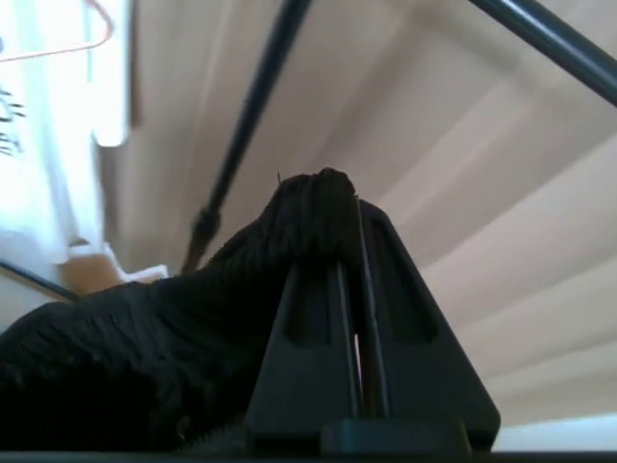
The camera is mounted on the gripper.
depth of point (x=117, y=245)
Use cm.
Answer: 101.4 cm.
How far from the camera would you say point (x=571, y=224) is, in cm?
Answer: 58.0 cm from the camera.
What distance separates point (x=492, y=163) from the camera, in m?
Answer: I'd say 0.556 m.
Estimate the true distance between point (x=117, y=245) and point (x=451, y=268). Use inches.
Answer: That's roughly 30.3 in.
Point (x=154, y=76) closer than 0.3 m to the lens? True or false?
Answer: False
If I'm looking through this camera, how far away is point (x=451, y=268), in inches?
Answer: That's 29.5 in.
